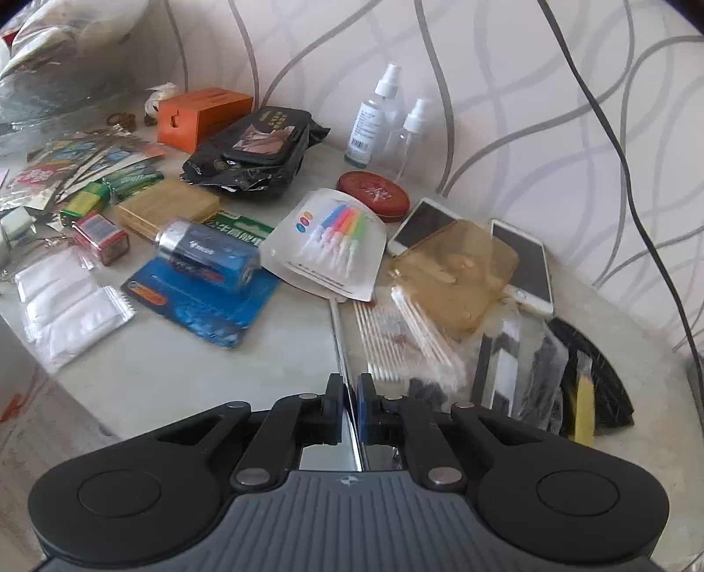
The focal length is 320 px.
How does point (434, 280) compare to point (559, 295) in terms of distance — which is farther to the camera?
point (559, 295)

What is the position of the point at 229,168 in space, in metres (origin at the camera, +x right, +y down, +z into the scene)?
(-0.100, -0.114, 0.245)

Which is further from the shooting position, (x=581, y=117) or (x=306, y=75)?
(x=306, y=75)

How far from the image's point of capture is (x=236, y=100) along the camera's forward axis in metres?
0.29

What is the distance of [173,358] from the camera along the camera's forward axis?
0.15 metres

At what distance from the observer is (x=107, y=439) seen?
109mm

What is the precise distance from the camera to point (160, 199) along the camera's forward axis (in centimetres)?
20.3

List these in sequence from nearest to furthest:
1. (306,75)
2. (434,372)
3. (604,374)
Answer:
(434,372) < (604,374) < (306,75)

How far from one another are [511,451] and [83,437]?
0.544 feet

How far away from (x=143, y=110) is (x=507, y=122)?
46.3 centimetres

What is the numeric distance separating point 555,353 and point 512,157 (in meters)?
0.23

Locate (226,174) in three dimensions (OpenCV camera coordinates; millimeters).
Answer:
(-99, -106, 239)

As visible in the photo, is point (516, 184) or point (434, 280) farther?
point (516, 184)

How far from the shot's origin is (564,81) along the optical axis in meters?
0.22

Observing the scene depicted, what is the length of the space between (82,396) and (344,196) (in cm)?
23.3

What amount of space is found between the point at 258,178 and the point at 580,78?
13.44 inches

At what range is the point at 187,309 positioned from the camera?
165 mm

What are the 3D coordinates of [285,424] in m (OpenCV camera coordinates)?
(-0.016, 0.030, 0.076)

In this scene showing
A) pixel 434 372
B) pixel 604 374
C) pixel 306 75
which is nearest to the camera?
pixel 434 372

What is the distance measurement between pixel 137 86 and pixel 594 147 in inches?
24.98

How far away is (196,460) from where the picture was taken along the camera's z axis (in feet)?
0.19

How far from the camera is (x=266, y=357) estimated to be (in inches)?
6.54

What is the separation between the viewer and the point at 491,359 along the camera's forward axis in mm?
200
